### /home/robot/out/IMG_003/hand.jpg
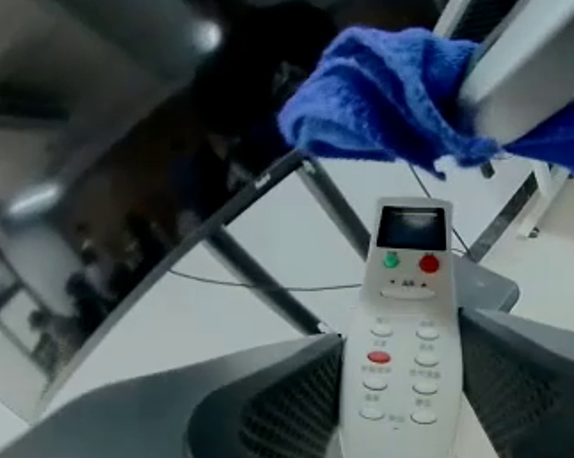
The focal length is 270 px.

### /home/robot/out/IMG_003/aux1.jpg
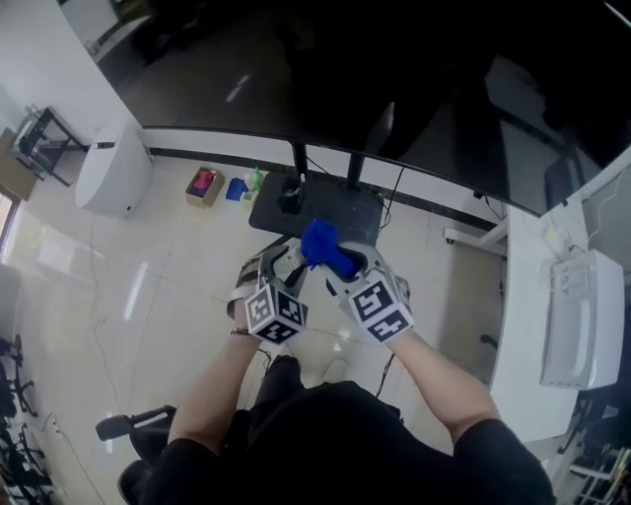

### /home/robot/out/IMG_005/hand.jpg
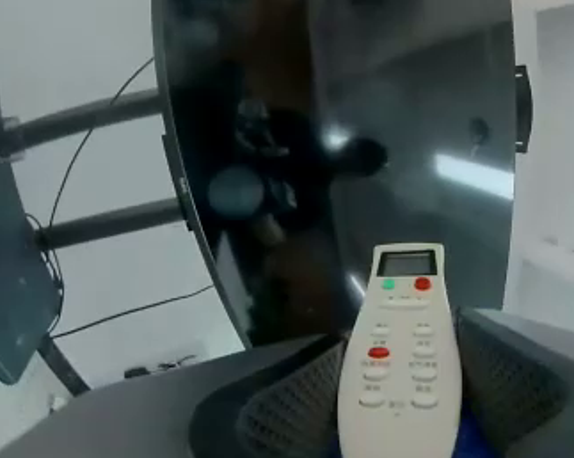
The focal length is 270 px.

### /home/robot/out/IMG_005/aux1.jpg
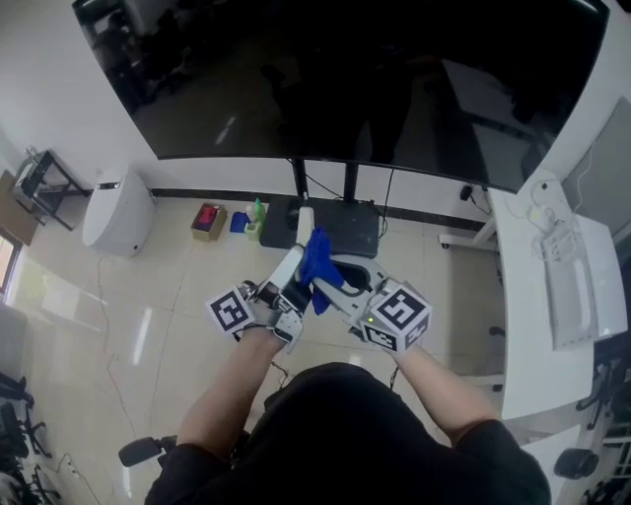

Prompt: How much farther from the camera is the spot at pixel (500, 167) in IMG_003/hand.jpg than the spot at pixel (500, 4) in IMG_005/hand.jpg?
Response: 64.5 centimeters

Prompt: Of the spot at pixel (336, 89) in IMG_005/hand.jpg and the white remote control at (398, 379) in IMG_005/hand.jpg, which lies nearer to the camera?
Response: the white remote control at (398, 379) in IMG_005/hand.jpg

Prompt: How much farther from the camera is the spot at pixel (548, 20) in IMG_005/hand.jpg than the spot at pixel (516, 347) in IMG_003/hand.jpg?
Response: 69.9 centimeters

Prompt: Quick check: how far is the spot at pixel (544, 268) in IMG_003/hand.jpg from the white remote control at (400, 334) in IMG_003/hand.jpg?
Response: around 118.2 centimeters

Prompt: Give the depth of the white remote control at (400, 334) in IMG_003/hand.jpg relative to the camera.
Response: around 8.8 centimeters

